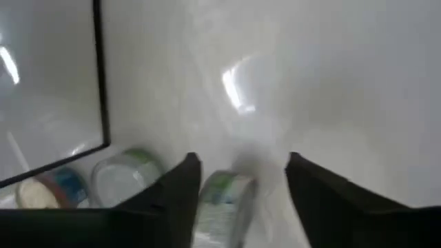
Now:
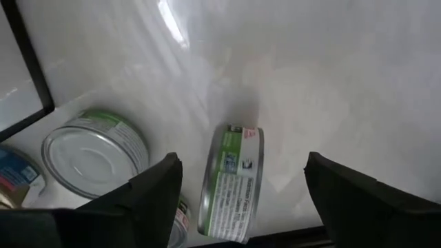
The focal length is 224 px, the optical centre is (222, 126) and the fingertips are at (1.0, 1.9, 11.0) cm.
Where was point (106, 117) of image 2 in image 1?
[141, 156]
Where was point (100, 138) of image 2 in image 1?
[132, 171]
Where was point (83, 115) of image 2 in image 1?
[126, 152]
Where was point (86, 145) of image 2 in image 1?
[121, 175]
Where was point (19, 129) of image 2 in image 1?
[79, 157]
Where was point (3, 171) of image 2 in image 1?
[63, 187]
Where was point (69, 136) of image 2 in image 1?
[111, 166]
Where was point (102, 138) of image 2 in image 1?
[133, 171]
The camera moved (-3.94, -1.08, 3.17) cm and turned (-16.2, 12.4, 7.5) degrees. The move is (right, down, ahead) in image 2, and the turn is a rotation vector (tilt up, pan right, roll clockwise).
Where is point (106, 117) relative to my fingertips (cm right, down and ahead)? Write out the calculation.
Match in image 1: (141, 156)
Lens distortion: small
Corrected for the turn = (141, 156) rotated by (16.2, -12.4, -7.5) degrees = (82, 107)
Shift in x = 82 - 106 = -24 px
Pixels from centre = 82 - 222 = -140 px
Depth = (focal length × move right - pixels from centre × move ahead) / shift = (224 × (-3.94) - (-140) × 3.17) / (-24) = (-882.56 - (-443.8)) / (-24) = -438.76 / (-24) = 18.3 cm
Right of the camera = (x - centre x) × depth / focal length = (106 - 222) × 18.3 / 224 = -9.5 cm
Down from the camera = (y - centre y) × depth / focal length = (117 - 126) × 18.3 / 224 = -0.7 cm
From the fingertips = (right, down, depth) - fingertips = (-9.5, -0.7, 18.3) - (1.0, 1.9, 11.0) = (-10.5, -2.6, 7.3) cm
Between the fingers? no
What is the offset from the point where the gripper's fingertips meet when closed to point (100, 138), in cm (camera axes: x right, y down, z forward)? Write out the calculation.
Match in image 1: (132, 171)
Lens distortion: small
Corrected for the turn = (132, 171) rotated by (16.2, -12.4, -7.5) degrees = (76, 124)
Shift in x = 76 - 100 = -24 px
Pixels from centre = 76 - 222 = -146 px
Depth = (focal length × move right - pixels from centre × move ahead) / shift = (224 × (-3.94) - (-146) × 3.17) / (-24) = (-882.56 - (-462.82)) / (-24) = -419.74 / (-24) = 17.5 cm
Right of the camera = (x - centre x) × depth / focal length = (100 - 222) × 17.5 / 224 = -9.5 cm
Down from the camera = (y - centre y) × depth / focal length = (138 - 126) × 17.5 / 224 = 0.9 cm
From the fingertips = (right, down, depth) - fingertips = (-9.5, 0.9, 17.5) - (1.0, 1.9, 11.0) = (-10.5, -1.0, 6.5) cm
Between the fingers? no
